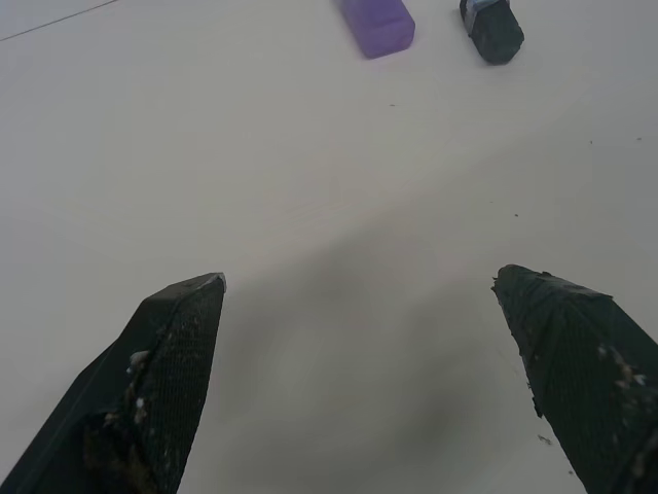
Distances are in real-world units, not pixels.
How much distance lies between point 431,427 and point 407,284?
0.164ft

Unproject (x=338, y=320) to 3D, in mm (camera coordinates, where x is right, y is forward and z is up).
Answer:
(3, 147, -26)

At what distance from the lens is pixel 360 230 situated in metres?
0.16

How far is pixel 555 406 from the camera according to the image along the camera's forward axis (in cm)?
7.7

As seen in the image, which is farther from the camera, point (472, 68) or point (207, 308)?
point (472, 68)

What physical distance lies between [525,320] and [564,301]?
0.044 ft

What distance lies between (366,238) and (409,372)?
5.3 cm

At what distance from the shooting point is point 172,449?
0.07 meters

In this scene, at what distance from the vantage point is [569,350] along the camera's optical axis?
0.243ft

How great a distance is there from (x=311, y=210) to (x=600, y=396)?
0.395ft

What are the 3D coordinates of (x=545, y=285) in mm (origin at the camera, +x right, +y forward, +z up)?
(44, 85, -8)

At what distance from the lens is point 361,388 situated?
0.14 m

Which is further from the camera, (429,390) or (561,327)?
(429,390)

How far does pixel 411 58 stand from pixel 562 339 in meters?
0.17

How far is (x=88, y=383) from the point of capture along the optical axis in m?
0.06

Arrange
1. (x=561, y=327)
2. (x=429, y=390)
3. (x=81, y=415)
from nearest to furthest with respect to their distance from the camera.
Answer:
(x=81, y=415) < (x=561, y=327) < (x=429, y=390)

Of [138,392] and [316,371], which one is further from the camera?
[316,371]

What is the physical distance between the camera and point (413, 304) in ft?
0.48

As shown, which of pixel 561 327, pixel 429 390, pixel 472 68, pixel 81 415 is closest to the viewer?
pixel 81 415

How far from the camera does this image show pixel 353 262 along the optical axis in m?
0.16

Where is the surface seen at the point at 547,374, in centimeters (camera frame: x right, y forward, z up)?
(4.2, 8.0, -2.5)

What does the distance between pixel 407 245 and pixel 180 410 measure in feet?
0.35

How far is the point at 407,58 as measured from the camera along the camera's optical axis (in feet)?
0.67
